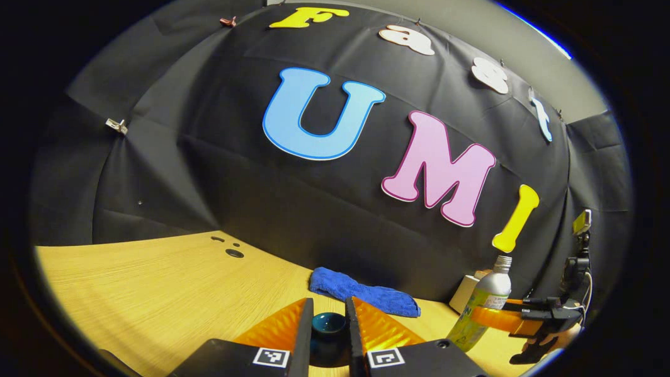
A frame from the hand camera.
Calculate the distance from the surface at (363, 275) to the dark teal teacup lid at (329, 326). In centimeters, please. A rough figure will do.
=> 59 centimeters.
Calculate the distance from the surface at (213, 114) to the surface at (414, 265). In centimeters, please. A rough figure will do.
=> 95 centimeters.
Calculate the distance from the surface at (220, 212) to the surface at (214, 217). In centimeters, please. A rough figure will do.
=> 4 centimeters.
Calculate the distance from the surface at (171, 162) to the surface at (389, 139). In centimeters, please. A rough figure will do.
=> 78 centimeters.
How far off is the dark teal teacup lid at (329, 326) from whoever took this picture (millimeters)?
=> 107 millimeters.
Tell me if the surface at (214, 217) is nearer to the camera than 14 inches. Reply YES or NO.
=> NO.
